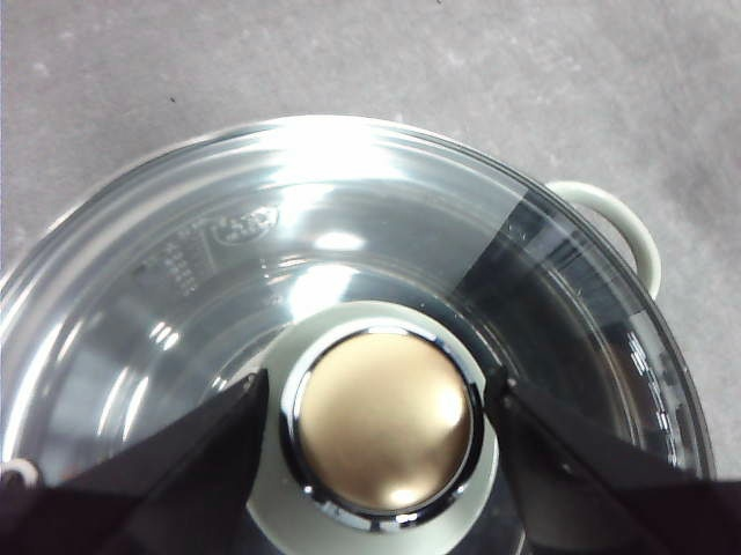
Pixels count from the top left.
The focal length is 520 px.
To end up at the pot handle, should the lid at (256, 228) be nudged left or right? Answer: right
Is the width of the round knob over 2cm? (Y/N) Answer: Y
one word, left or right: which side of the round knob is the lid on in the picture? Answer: left
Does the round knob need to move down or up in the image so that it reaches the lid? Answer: up
